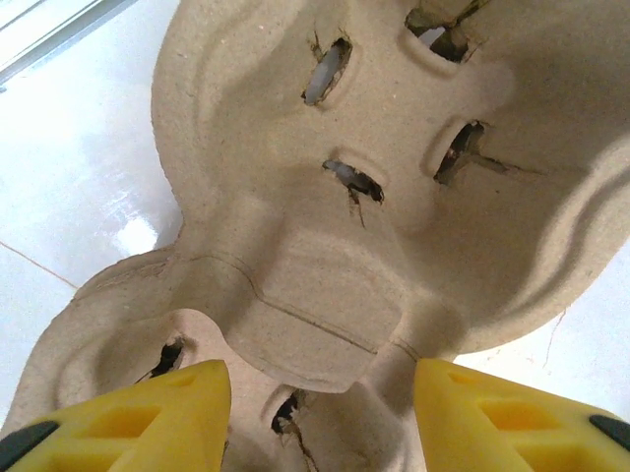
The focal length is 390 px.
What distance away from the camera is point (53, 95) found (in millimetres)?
131

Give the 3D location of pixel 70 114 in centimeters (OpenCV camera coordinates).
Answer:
(-8.5, -4.2, 13.3)

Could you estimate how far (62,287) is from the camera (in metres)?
0.15

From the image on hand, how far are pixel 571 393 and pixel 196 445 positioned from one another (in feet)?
0.62

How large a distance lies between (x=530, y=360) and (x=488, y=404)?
0.13 meters

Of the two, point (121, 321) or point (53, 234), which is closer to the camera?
point (121, 321)

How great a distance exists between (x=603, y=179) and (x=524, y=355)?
0.12 m

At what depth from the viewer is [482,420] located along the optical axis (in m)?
0.06

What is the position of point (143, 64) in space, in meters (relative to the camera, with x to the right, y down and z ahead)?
(-0.059, -0.058, 0.130)

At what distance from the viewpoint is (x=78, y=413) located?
6.7 cm

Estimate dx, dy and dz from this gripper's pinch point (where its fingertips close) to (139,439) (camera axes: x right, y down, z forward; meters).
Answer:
(-0.029, -0.003, -0.034)

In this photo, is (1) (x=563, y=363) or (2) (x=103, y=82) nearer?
(2) (x=103, y=82)

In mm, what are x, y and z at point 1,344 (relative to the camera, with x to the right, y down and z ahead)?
(-125, 44, 153)

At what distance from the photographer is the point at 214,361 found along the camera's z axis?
8.8cm

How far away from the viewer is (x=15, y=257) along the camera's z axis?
0.14m

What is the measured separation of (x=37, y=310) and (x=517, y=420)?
16.7 cm

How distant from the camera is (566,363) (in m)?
0.18

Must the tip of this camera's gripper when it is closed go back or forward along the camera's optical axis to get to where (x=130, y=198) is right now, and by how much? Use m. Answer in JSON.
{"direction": "forward", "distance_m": 0.049}

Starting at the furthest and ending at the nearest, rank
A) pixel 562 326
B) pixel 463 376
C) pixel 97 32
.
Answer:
1. pixel 562 326
2. pixel 97 32
3. pixel 463 376

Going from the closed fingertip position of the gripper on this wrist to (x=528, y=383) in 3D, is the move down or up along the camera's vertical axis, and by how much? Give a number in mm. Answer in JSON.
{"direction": "down", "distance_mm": 35}

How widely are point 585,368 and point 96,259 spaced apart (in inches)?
8.72

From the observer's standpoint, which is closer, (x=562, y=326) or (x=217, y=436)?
(x=217, y=436)

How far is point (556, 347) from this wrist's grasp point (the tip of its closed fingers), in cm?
13.9

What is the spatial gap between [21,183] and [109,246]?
0.120 ft

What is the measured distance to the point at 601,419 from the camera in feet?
0.21

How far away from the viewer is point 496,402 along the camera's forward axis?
70mm

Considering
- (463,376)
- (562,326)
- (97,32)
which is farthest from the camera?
(562,326)
